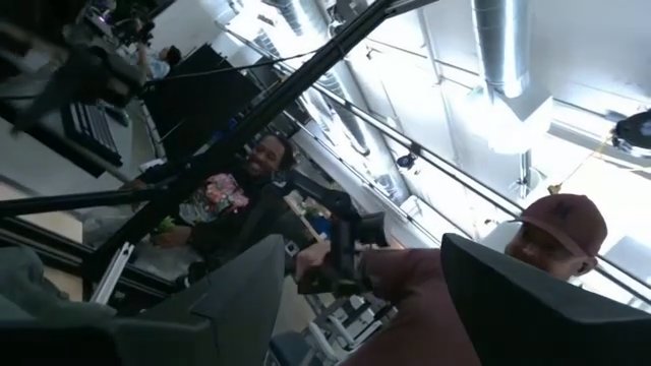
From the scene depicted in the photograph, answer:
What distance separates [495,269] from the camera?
0.08 metres

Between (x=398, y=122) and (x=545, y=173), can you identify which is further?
(x=398, y=122)

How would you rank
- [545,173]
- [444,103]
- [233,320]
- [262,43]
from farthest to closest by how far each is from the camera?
[262,43] → [444,103] → [545,173] → [233,320]

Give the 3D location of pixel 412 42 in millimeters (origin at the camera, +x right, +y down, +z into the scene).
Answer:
(954, -1634, 3715)

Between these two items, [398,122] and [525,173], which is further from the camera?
[398,122]

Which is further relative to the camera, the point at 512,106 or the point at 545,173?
the point at 545,173

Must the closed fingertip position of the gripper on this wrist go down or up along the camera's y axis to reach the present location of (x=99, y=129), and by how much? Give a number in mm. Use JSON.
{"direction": "up", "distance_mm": 192}

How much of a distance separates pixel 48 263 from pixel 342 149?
5.01m

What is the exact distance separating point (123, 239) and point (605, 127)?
330.9 centimetres

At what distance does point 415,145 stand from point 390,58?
4.385 feet

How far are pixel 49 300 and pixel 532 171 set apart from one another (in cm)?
413.8

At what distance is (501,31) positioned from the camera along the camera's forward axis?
204.2cm

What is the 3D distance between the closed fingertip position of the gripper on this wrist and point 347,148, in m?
5.46

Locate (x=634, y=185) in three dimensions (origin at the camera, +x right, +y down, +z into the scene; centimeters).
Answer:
(251.9, -0.7, 268.4)

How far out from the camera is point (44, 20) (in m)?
0.26

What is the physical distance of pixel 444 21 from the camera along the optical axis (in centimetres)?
314.3

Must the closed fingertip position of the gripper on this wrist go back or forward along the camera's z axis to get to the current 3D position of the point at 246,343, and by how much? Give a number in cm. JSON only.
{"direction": "back", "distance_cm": 3.7}

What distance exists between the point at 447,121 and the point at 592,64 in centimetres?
193.0

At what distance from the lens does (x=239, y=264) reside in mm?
82

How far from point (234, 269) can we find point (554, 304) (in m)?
0.07

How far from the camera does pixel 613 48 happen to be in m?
2.11

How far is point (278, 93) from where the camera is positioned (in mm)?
677

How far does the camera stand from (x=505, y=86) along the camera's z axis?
2.43 m

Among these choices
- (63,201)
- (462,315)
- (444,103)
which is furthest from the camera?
(444,103)

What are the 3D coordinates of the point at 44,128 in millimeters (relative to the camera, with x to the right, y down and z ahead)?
(-724, -147, 831)

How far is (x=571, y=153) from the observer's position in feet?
10.07

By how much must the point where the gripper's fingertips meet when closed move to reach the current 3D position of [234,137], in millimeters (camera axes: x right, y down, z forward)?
(-201, -118, 561)
